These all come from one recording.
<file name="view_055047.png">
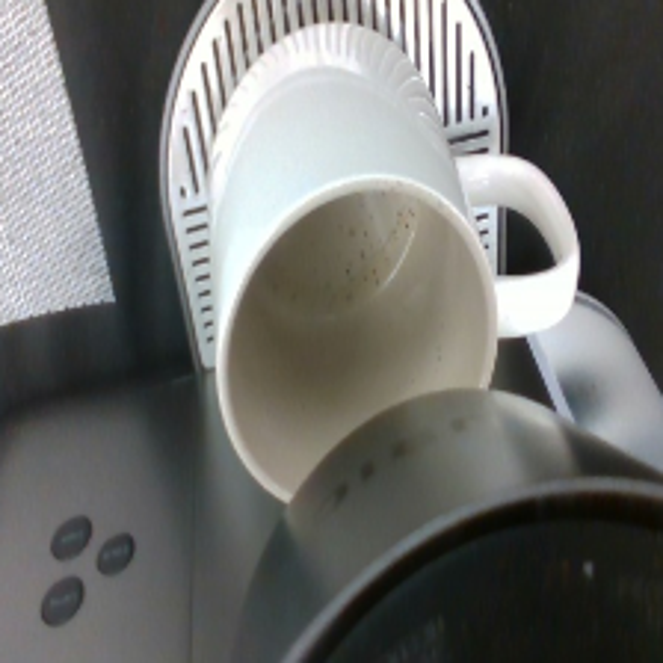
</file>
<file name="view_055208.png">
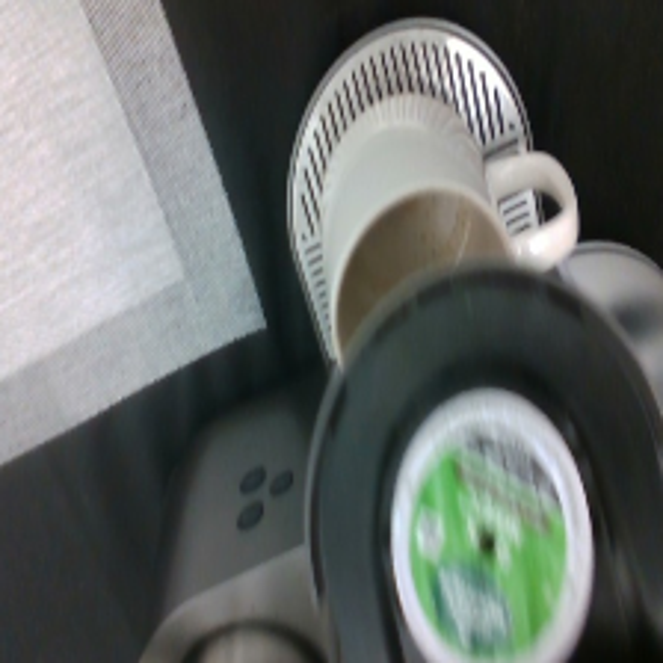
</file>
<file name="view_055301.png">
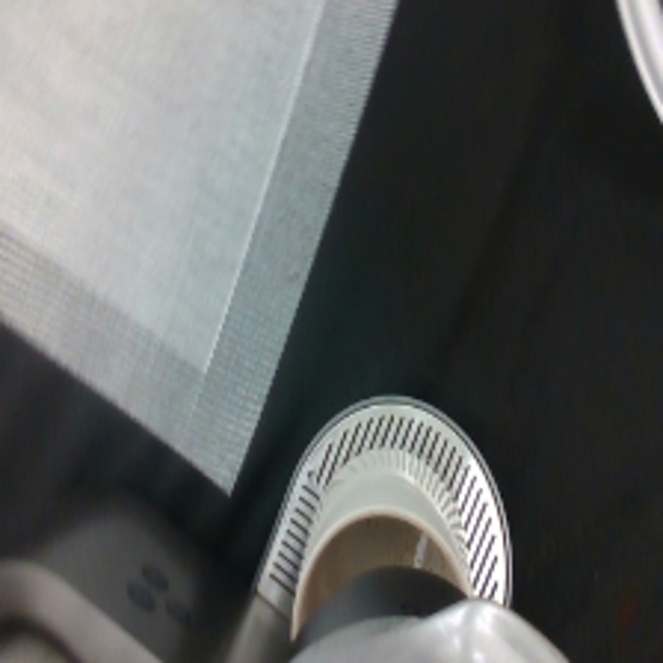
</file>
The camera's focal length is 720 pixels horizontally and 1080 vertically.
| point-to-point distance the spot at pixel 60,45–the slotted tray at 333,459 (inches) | 10 |
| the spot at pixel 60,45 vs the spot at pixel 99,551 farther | spot at pixel 60,45 |
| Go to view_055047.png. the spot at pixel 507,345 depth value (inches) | 13 |
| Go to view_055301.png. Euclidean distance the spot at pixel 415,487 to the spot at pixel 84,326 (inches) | 9 |
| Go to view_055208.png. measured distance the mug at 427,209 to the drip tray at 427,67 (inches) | 2 |
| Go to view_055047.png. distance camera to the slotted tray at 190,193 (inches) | 12 |
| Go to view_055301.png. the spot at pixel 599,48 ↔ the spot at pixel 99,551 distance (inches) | 14 |
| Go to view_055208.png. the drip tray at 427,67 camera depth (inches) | 16 |
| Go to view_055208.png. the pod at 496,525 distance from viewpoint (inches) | 7 |
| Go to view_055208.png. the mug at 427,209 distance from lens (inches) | 17 |
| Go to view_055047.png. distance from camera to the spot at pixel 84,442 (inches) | 13 |
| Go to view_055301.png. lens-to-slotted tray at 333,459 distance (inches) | 18 |
